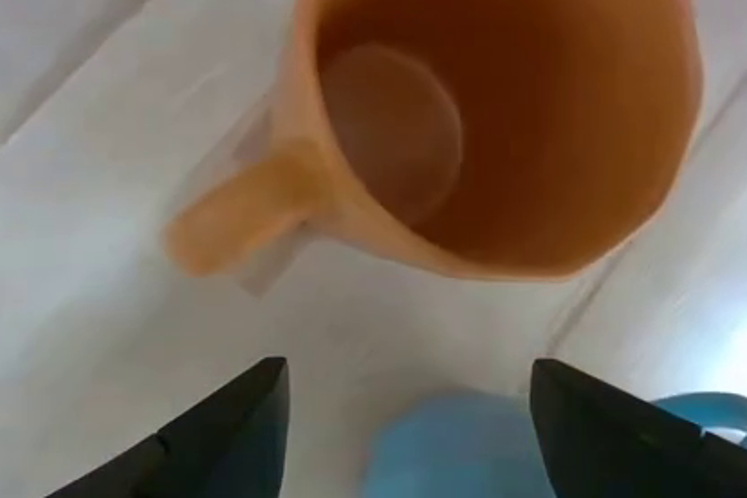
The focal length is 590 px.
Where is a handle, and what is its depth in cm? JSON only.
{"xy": [267, 201], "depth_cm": 11.1}
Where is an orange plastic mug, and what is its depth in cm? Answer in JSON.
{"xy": [556, 44], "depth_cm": 14.9}
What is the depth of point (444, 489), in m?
0.148
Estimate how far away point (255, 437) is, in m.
0.079
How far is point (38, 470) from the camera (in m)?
0.176
